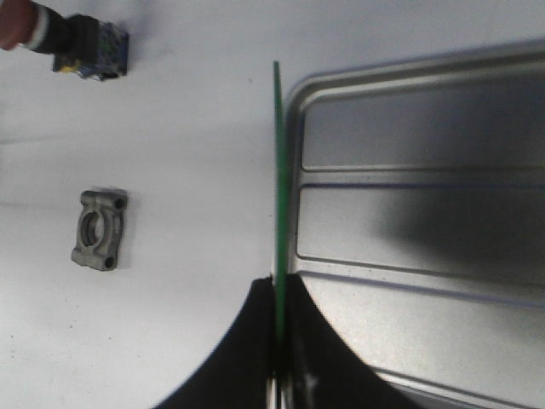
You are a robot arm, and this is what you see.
Between the spot at x=25, y=219 and the spot at x=327, y=80, the one closer to the camera is the spot at x=327, y=80.
Looking at the spot at x=249, y=284 and the spot at x=52, y=210, the one further back is the spot at x=52, y=210.
In this image, the depth of the spot at x=379, y=351 is roughly 185 mm.
The 3D distance between the spot at x=249, y=284 and the spot at x=25, y=219 comes to 245 mm.
